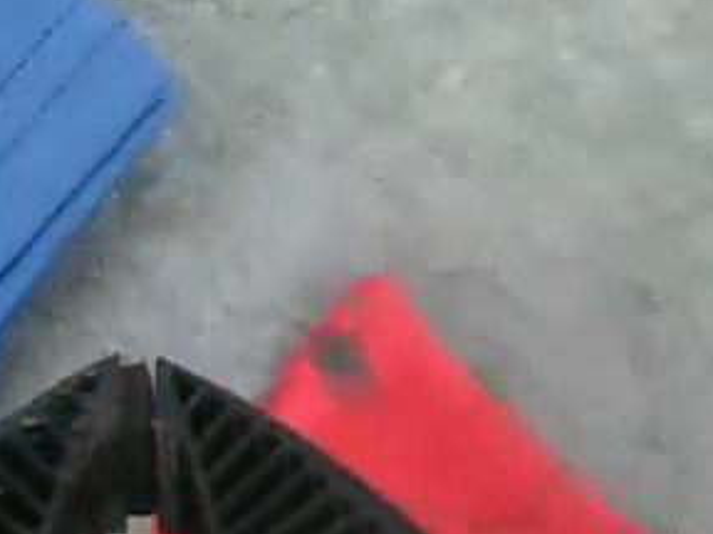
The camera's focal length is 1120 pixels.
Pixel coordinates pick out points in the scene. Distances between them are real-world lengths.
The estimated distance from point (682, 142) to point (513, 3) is 49 millimetres.
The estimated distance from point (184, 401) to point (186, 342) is 90 millimetres.
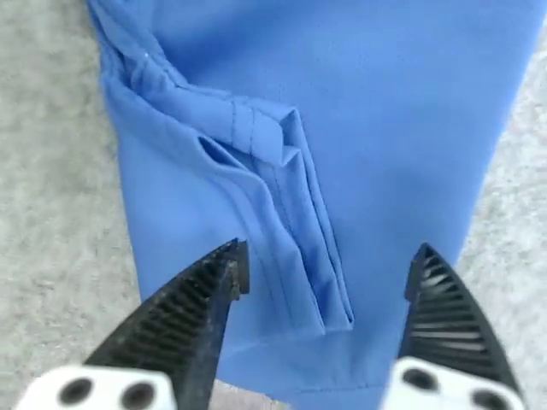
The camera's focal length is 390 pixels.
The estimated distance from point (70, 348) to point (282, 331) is 113 millimetres.
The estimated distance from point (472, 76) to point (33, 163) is 165 millimetres.
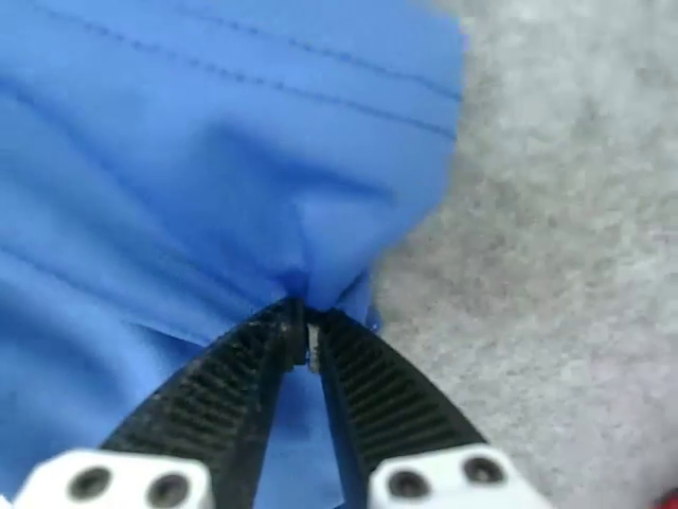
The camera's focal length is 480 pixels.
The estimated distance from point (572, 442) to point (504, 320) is 57 millimetres.
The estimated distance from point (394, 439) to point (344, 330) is 34 millimetres.
